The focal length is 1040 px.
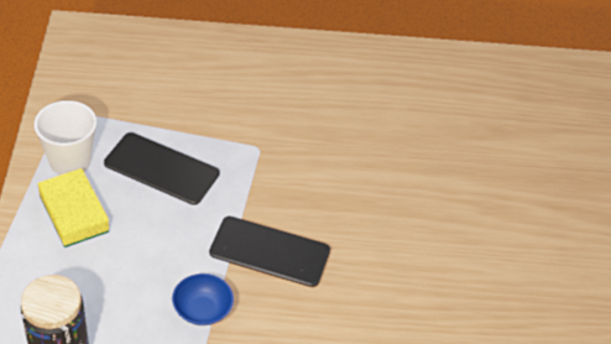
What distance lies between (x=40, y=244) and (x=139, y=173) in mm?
179

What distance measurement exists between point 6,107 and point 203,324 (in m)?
1.386

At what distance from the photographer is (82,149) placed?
142.8 cm

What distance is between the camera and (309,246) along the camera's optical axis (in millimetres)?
1418

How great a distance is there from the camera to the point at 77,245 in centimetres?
139.2

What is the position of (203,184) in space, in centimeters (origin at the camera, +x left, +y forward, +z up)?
(14.5, 147.3, -1.8)

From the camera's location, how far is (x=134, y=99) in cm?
158.8

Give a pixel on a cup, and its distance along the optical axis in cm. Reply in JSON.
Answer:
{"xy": [67, 130], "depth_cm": 148.7}

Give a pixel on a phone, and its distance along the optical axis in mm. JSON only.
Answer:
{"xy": [270, 251], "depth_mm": 1406}

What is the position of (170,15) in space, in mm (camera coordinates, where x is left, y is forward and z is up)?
(362, 2772, 418)

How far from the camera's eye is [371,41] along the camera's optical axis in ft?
5.656

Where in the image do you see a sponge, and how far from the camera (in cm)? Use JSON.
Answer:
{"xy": [73, 208], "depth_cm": 139.5}

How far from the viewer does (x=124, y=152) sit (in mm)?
1500

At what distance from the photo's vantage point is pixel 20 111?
249.1 cm

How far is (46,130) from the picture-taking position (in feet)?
4.792
